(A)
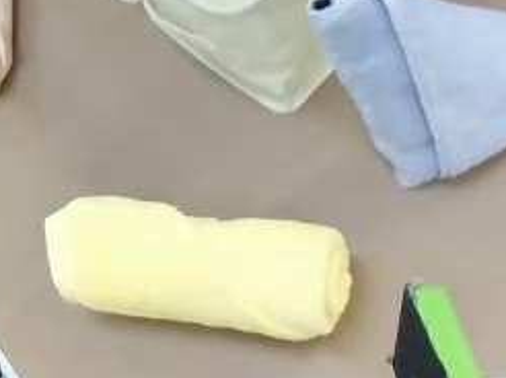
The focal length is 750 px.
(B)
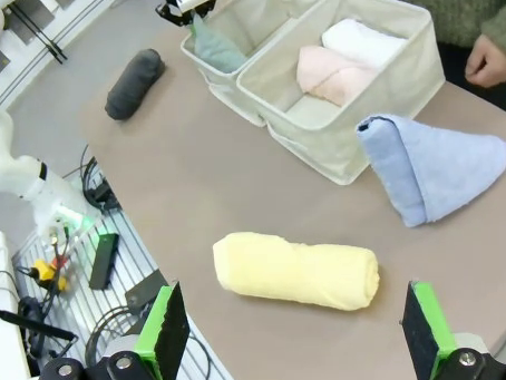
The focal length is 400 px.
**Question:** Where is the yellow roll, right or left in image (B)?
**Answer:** right

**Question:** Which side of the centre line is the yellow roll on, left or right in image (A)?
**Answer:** left

